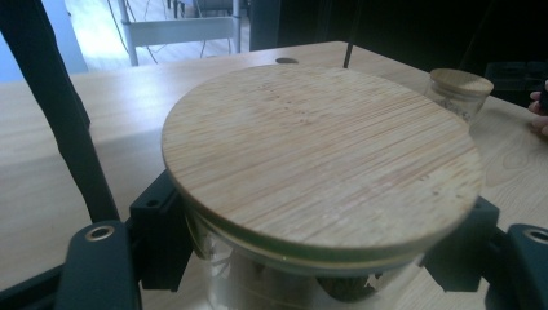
1. What depth does the camera see the surface at (110,48) at? [m] Just the number.
2.411
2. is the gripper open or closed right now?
it's open wide, with its black fingers on either side of the jar.
3. Need the closer of the surface at (505,200) and the lid at (319,155) to the camera.
lid at (319,155)
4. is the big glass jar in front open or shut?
it's shut, with a round wooden lid on top.
5. What's the camera depth reading for the surface at (47,137)? [m] Just the number.
0.309
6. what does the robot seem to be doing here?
it looks like it's gripping or about to grip the jar on the table, maybe to move it or take its lid off.
